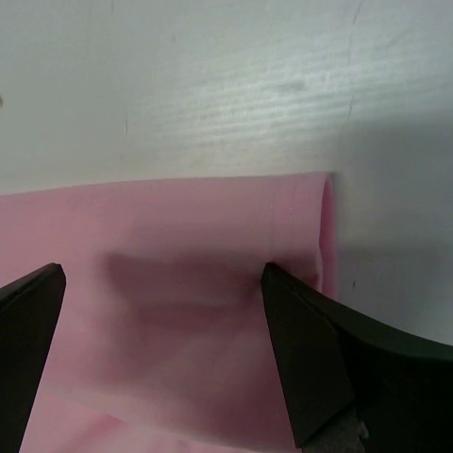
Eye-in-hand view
distance from fingertips to the pink cloth @ <160, 365>: 0.056 m
